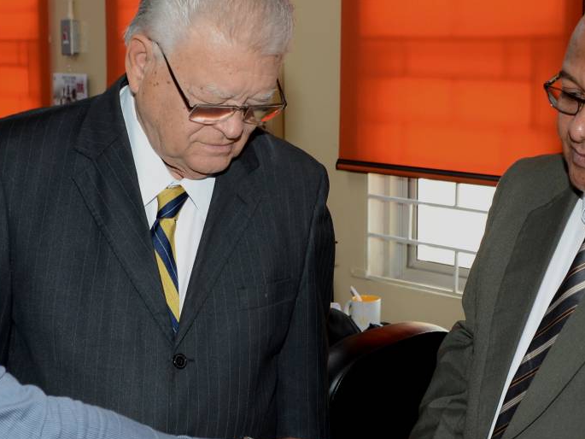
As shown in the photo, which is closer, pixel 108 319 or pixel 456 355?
pixel 108 319

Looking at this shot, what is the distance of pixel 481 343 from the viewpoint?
1951mm

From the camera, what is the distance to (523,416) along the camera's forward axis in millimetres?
1764

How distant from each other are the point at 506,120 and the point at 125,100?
331cm

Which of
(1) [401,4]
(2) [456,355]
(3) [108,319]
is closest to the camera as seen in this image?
(3) [108,319]

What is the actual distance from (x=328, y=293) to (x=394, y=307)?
11.8ft

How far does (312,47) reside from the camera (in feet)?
19.3

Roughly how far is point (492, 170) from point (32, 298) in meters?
3.59

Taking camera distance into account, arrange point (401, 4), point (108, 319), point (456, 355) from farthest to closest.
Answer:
1. point (401, 4)
2. point (456, 355)
3. point (108, 319)

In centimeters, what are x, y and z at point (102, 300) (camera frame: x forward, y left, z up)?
(177, 32, -14)

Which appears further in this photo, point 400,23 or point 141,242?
point 400,23

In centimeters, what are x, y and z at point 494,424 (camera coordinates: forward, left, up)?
(185, -35, -36)

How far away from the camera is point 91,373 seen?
176 centimetres

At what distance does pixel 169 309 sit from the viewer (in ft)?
5.88

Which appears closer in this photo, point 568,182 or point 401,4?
point 568,182

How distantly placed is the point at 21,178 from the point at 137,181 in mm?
201

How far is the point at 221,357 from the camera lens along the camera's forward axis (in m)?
1.81

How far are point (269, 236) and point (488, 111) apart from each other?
334cm

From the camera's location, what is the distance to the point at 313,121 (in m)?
5.97

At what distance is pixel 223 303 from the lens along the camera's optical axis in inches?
71.9

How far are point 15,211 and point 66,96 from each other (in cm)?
590

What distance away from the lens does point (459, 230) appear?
5622 millimetres

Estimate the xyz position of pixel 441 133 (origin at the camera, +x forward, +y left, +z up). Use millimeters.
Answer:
(5289, -727, 417)
